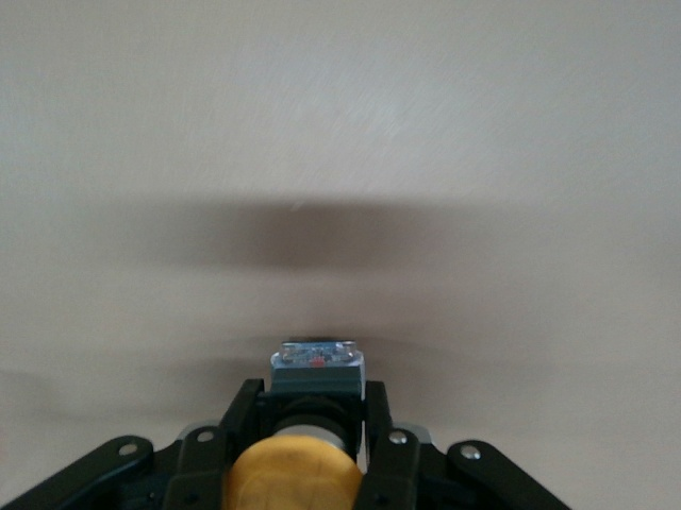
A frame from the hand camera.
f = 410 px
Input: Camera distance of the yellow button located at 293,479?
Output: It's about 10.1 cm away.
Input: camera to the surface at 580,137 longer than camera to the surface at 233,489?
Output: Yes.
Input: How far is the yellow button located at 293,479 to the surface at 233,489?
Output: Estimated: 1.6 cm.
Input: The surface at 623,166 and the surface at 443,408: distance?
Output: Straight line: 13.3 cm.
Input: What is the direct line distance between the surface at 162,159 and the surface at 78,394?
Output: About 11.9 cm apart.
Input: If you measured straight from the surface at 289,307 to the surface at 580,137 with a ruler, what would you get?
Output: They're about 14.5 cm apart.
